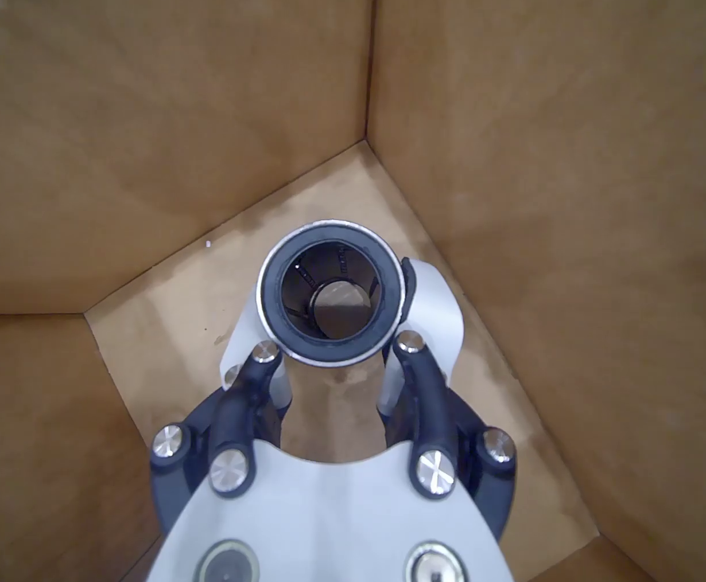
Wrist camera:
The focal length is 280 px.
The z-distance from the camera to the surface at (x=377, y=466) is 6 centimetres.
The surface at (x=317, y=266) has a depth from the camera of 12 centimetres.
From where the picture was taken, the surface at (x=132, y=433) is about 16 centimetres away.
From the lens, the surface at (x=125, y=139) is about 8 centimetres away.
Seen from the camera, the surface at (x=617, y=482) lies at a depth of 11 centimetres.
